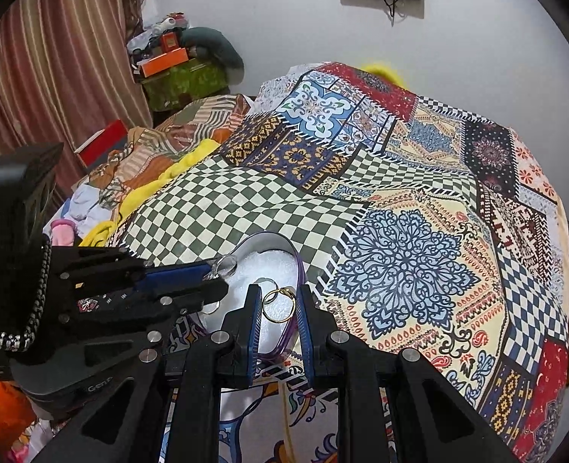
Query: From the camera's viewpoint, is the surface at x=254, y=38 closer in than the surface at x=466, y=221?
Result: no
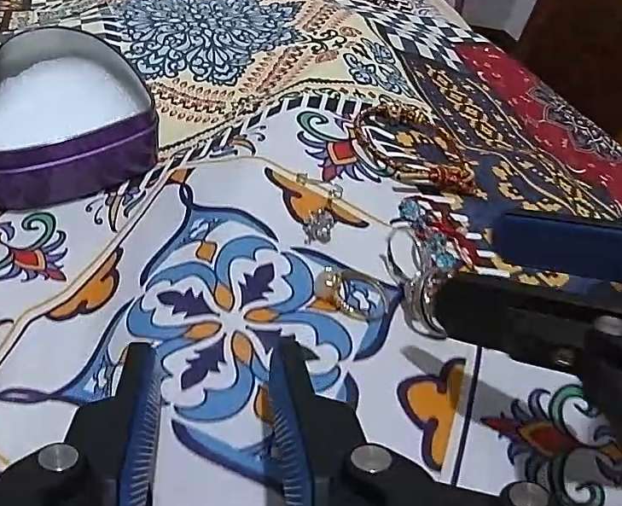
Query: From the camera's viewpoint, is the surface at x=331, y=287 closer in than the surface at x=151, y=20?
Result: yes
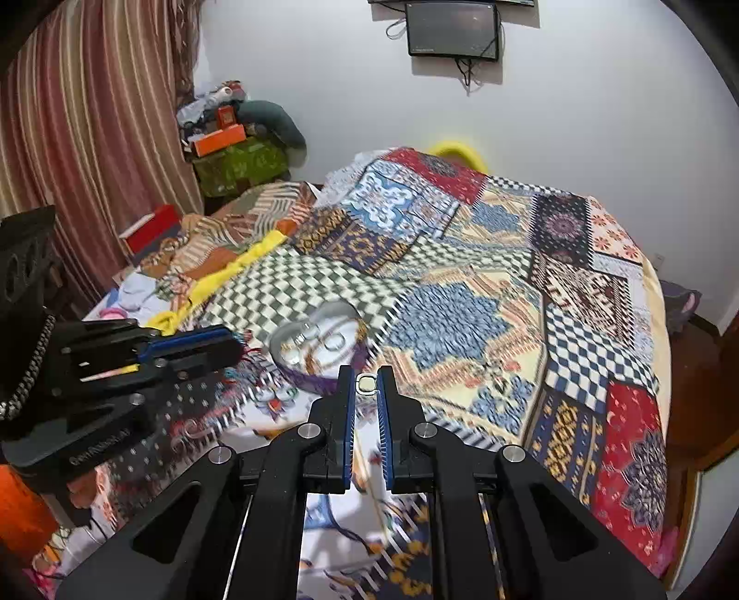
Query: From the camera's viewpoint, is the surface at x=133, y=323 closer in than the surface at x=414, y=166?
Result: yes
